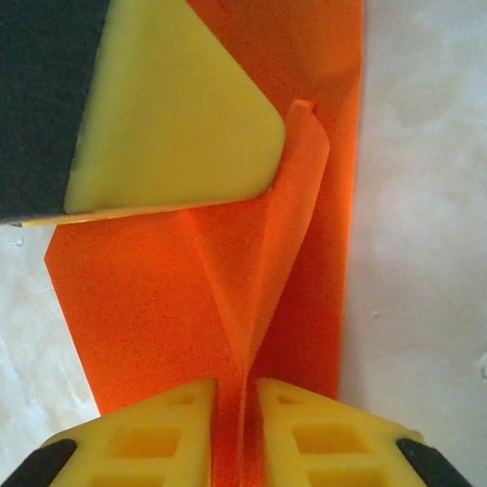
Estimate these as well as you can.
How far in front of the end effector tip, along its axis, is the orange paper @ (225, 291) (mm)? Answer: Approx. 20 mm.
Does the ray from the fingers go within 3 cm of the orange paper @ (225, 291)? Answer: Yes.
